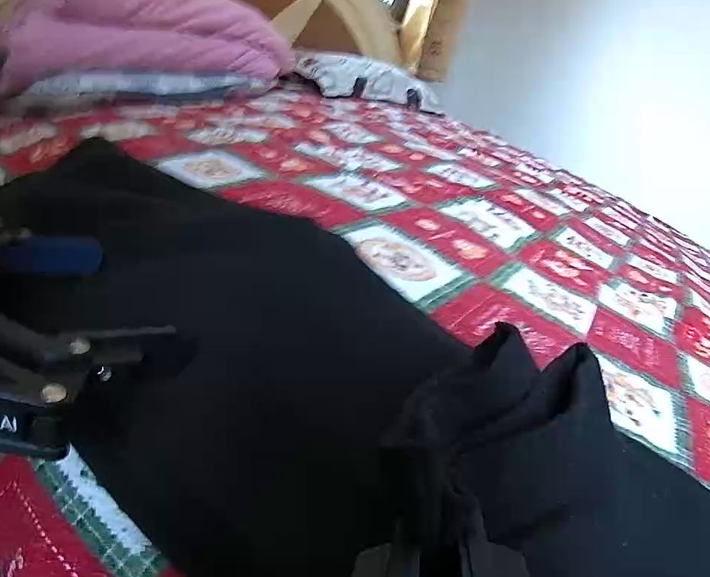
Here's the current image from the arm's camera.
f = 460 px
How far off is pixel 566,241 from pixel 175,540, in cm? Roughly 53.8 cm
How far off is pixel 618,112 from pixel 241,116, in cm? Roughly 201.6 cm
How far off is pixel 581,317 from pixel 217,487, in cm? Roughly 29.8 cm
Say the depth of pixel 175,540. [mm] Roughly 122 mm
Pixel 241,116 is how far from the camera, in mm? Roughly 653 mm
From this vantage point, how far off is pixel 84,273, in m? Roughly 0.208 m
